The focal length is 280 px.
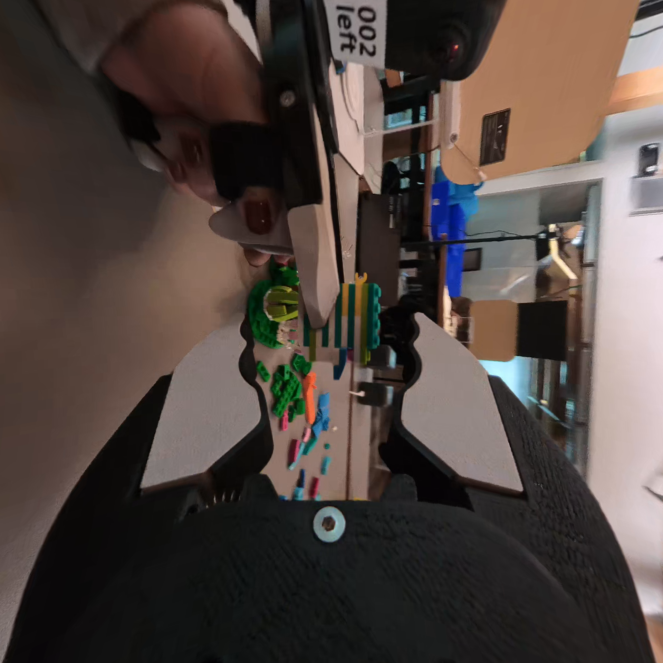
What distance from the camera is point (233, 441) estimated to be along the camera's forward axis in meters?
0.068

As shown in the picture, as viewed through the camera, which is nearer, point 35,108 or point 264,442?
point 264,442

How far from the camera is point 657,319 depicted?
2.889 metres

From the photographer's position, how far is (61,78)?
12.8cm

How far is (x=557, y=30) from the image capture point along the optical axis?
0.364 metres

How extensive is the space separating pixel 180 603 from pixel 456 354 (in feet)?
0.304

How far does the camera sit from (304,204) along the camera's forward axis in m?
0.111

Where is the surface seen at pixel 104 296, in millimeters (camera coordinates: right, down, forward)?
(-120, -18, 147)

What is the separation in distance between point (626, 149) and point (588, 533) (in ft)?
15.378

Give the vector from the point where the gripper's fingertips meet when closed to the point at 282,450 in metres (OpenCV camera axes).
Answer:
(-0.055, 0.145, 0.176)

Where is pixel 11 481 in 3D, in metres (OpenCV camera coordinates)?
(-0.135, 0.063, 0.117)

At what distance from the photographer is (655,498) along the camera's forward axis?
9.514 ft

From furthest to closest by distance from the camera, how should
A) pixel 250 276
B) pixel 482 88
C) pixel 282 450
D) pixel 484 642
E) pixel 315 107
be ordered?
pixel 482 88 → pixel 282 450 → pixel 250 276 → pixel 315 107 → pixel 484 642

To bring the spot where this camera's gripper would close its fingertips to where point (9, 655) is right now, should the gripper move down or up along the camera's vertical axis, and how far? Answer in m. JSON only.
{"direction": "down", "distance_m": 0.054}

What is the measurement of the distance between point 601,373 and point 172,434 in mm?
4286

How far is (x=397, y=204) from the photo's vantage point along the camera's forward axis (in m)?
0.635

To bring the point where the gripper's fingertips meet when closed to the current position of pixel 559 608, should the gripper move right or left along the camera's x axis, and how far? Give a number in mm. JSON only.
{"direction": "right", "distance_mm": 34}

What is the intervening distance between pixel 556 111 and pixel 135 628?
641mm

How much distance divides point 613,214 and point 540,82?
3.922 metres

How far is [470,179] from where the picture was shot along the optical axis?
47.6 centimetres

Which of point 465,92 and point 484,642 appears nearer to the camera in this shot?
point 484,642

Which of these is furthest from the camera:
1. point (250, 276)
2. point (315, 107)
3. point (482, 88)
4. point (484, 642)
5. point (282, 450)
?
point (482, 88)

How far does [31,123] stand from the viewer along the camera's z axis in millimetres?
119

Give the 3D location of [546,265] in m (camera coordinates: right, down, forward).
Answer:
(1.127, -0.347, 1.458)

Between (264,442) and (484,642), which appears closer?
(484,642)

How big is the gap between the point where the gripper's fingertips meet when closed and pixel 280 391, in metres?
0.180

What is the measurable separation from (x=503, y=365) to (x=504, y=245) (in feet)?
4.857
